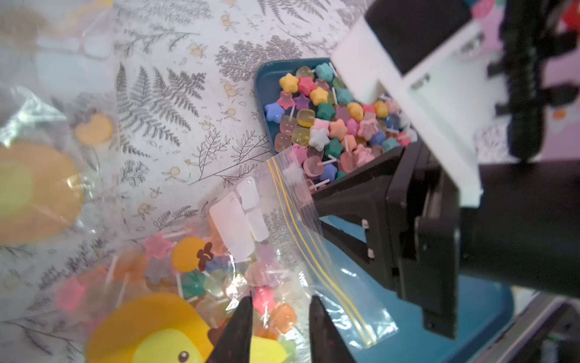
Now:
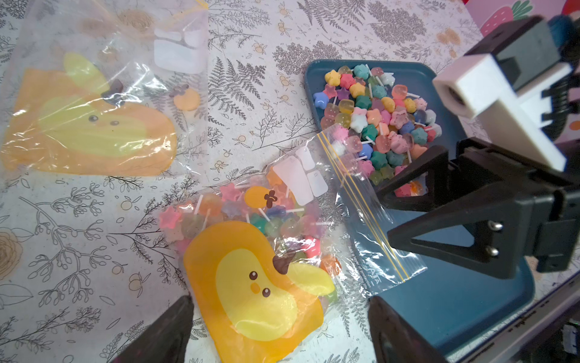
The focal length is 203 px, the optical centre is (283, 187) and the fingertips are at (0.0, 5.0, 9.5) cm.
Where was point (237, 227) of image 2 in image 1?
[158, 302]
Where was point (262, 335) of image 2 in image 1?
out of view
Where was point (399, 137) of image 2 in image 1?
[367, 152]
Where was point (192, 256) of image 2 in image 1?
[97, 349]
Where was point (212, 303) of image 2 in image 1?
out of view
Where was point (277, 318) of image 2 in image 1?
out of view
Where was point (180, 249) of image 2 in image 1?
[87, 332]
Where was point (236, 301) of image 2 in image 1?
out of view
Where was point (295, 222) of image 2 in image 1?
[242, 273]
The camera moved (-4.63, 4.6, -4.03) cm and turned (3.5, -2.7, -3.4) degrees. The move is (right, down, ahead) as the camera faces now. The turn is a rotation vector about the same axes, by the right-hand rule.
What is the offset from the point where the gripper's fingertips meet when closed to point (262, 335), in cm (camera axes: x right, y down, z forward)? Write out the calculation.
Match in image 1: out of view, so can't triangulate
Depth ≈ 17.0 cm
Right of the camera ≈ -1.7 cm
Down from the camera ≈ 11.6 cm
From the fingertips = (right, down, depth) - fingertips = (-1.7, 11.6, 17.0) - (0.0, 5.0, 9.5) = (-1.7, 6.6, 7.5) cm
Would the fingertips close on that exact spot? no
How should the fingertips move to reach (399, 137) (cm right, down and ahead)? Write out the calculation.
Match in image 1: (367, 152)
Lens distortion: small
Without the rotation = (367, 152) rotated by (-3.5, 2.7, 3.4) degrees = (379, 169)
Parallax in y = 169 - 137 = 32 px
Pixels from centre = 169 - 187 = -18 px
Depth = (focal length · move down - pixels from centre · move ahead) / parallax = (203 · 4.6 - (-18) · (-4.03)) / 32 = (933.8 - 72.54) / 32 = 861.26 / 32 = 26.9 cm
Right of the camera ≈ 15.5 cm
Down from the camera ≈ -6.2 cm
From the fingertips = (right, down, depth) - fingertips = (15.5, -6.2, 26.9) - (0.0, 5.0, 9.5) = (15.5, -11.2, 17.4) cm
Would the fingertips close on that exact spot? no
